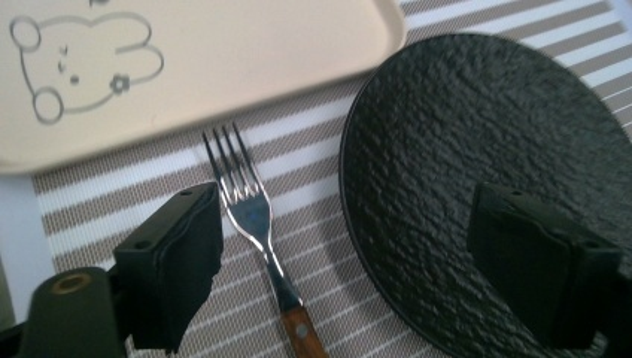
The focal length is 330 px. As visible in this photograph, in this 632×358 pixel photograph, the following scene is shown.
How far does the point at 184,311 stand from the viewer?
0.071m

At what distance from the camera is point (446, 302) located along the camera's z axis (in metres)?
0.177

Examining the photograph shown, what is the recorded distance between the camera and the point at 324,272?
0.607 ft

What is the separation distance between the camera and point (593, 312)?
0.208 ft

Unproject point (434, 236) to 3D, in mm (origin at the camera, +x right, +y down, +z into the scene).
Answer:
(70, 34, 191)

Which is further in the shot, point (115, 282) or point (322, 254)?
point (322, 254)

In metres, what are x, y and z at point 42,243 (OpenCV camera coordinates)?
(-0.136, 0.033, 0.161)

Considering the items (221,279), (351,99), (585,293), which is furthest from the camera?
(351,99)

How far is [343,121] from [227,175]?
8.1cm

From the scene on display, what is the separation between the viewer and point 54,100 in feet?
0.585

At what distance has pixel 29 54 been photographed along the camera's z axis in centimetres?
18.2

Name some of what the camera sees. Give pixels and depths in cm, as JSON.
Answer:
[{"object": "fork", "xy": [257, 230], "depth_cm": 18.1}, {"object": "tray", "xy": [224, 67], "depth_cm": 20.2}, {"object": "plate", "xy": [483, 163], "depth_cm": 21.0}]

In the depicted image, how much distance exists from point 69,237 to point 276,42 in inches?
6.42

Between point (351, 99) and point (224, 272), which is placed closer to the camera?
point (224, 272)

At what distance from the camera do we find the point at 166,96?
19.0cm

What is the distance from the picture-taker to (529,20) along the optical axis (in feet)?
0.863

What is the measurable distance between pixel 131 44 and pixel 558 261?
228 millimetres
